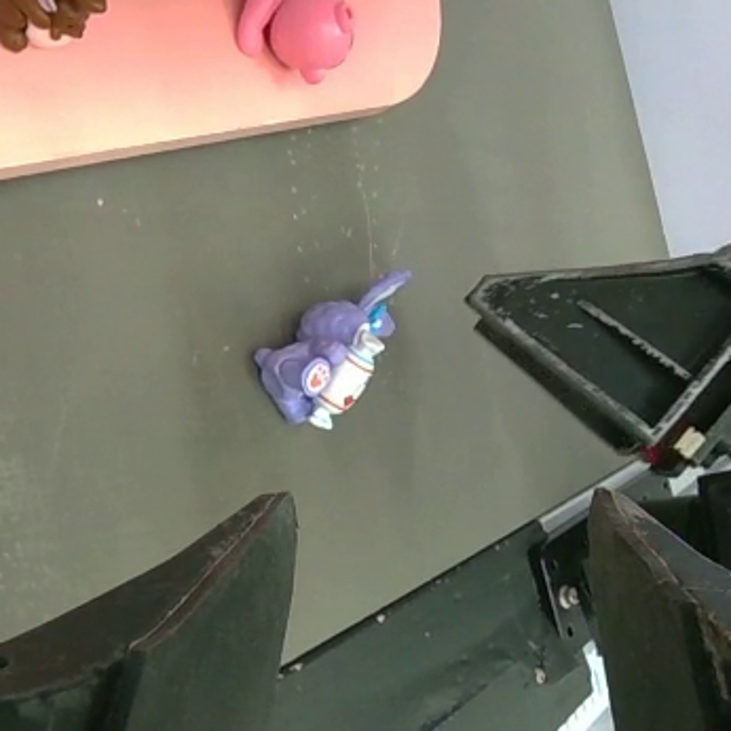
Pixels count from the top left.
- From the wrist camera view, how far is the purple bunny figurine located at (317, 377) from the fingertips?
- The gap is 18.7cm.
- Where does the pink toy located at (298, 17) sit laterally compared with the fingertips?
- Approximately 5.7cm to the left.
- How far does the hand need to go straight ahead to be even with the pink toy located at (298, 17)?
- 24.4cm more.
